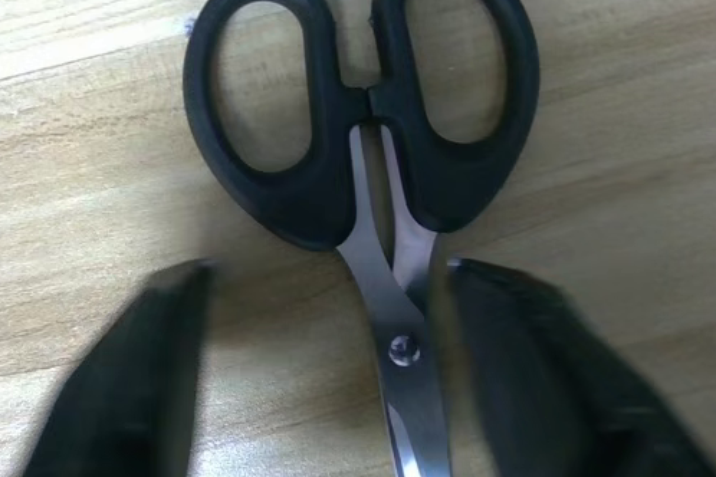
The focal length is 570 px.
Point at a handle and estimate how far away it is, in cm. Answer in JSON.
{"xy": [450, 178], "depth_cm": 10.6}
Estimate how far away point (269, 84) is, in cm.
11.5
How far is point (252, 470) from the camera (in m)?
0.113
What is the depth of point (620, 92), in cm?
11.6
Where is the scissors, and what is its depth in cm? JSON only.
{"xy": [317, 206], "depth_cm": 10.7}
